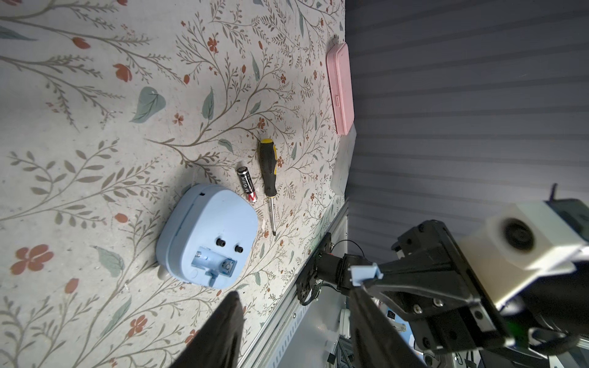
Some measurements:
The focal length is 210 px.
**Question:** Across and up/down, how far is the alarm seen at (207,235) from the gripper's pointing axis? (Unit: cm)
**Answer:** It's 7.9cm to the left and 3.6cm down in the gripper's frame.

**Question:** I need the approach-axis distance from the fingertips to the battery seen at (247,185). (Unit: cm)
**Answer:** Close to 17.8cm.

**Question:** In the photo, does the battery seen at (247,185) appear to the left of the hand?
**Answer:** yes

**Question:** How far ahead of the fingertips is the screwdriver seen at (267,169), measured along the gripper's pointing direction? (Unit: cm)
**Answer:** Around 20.9cm forward.

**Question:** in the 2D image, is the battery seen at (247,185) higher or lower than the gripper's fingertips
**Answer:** The battery seen at (247,185) is higher in the 2D image.

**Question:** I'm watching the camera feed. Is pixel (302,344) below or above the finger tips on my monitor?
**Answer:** Pixel (302,344) appears below the finger tips in the image.

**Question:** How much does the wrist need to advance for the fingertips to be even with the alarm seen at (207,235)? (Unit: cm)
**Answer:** 8.6cm.

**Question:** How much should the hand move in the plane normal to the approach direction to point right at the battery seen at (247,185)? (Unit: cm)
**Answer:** You'd move 6.1cm to the left and 3.5cm down.

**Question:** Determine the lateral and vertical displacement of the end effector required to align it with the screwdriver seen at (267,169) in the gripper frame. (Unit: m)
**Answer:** Go 0.037m to the left and 0.027m down.

